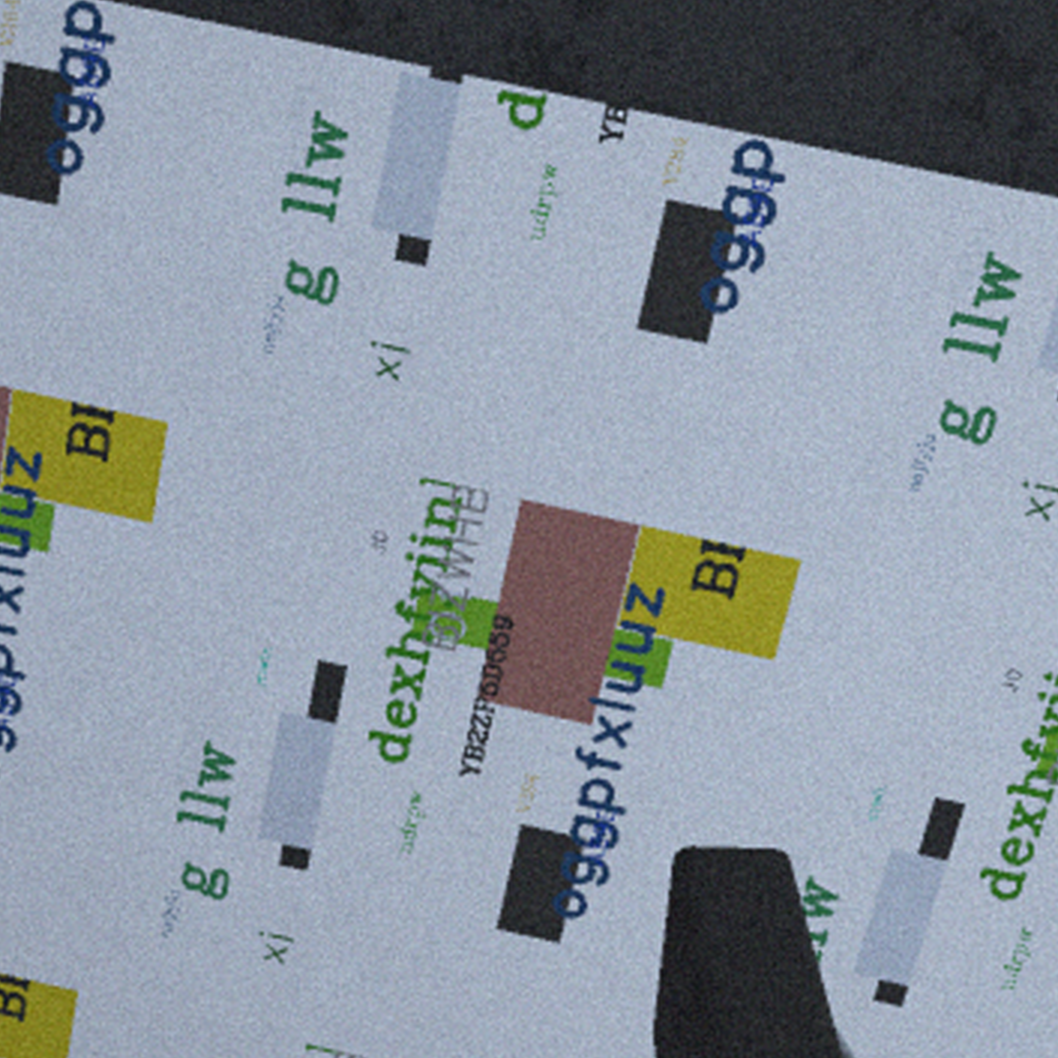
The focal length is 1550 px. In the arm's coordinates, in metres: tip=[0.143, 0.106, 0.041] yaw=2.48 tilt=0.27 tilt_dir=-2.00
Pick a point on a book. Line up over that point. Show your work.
Book: pixel (412, 645)
Where the gripper would land: (402, 682)
Error right in the picture: about 0.001 m
Error up in the picture: about 0.004 m
Picture right, in the arm's axes = (cos(yaw), sin(yaw)) = (cos(2.48), sin(2.48)) = (-0.789, 0.614)
Picture up, in the arm's axes = (-sin(yaw), cos(yaw)) = (-0.614, -0.789)
Move = error right * picture right + error up * picture up = 0.001 * (-0.789, 0.614) + 0.004 * (-0.614, -0.789) = (-0.003, -0.003) m
New position = tip + move = (0.143, 0.106) + (-0.003, -0.003) = (0.140, 0.103) m
Distance to move = sqrt((-0.003)^2 + (-0.003)^2) = 0.004 m
Lined up before the move (within 0.02 m)? 0.004 < 0.02, so yes
